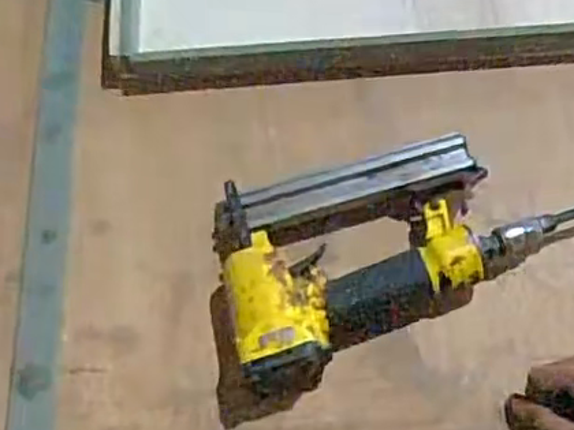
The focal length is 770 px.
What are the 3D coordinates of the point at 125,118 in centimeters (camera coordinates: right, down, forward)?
(-13.6, -8.3, 68.0)

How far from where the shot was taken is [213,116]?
2.252 ft

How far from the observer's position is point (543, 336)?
0.591 m

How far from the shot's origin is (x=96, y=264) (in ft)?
2.124

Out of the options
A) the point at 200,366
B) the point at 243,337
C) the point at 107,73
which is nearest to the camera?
the point at 243,337

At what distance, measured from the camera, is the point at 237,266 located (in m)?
0.588

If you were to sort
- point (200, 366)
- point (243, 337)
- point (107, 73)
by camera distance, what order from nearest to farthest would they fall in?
point (243, 337) < point (200, 366) < point (107, 73)

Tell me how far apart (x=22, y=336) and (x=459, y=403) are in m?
0.340

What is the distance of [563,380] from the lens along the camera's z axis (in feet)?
1.728

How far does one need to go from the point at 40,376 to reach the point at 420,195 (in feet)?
1.072

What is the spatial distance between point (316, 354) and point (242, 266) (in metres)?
0.089

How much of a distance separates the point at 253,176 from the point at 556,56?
298 mm

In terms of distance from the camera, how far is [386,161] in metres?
0.628

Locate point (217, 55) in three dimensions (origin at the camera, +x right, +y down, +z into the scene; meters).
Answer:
(-0.059, -0.140, 0.692)

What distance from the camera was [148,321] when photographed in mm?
633

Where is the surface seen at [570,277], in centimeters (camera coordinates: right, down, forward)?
(23.3, 5.1, 60.7)

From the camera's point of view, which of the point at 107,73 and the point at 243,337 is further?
the point at 107,73

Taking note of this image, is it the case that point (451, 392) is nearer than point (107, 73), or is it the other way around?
point (451, 392)

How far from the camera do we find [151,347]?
2.041ft

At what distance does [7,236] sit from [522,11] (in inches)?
29.73

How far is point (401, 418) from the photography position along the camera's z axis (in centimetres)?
57.2

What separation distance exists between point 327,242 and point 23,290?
0.796 ft

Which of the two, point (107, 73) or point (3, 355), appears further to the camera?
point (107, 73)
